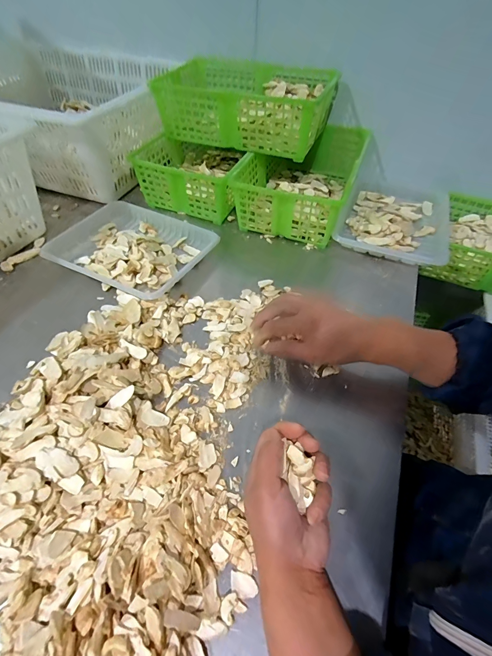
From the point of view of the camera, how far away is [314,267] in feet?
1.97

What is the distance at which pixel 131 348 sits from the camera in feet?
1.46

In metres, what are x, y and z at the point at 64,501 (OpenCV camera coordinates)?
(-0.189, 0.181, 0.332)

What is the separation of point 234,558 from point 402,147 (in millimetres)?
913

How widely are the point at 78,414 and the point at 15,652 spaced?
0.640 ft

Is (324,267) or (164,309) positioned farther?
(324,267)

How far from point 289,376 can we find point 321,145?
636mm

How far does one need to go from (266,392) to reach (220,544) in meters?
0.18

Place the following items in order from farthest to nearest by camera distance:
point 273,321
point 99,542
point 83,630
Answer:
1. point 273,321
2. point 99,542
3. point 83,630

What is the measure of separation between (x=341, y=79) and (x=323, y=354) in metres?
0.68

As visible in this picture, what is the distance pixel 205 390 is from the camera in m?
0.43

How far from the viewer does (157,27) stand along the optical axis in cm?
89.6

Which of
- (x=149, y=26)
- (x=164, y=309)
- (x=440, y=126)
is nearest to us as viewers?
(x=164, y=309)

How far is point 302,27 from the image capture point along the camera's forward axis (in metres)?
0.68

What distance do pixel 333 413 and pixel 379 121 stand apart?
0.74 m

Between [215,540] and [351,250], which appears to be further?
[351,250]

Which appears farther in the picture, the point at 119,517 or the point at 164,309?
the point at 164,309

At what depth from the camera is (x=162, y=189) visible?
0.66 m

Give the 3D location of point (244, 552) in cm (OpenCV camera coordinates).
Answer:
(-0.2, 21.8, 31.1)

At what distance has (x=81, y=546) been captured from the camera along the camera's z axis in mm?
301

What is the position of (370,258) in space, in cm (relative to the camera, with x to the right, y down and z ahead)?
(23.6, -13.2, 60.5)

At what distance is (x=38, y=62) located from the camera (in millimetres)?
928

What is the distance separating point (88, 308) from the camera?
0.52 meters
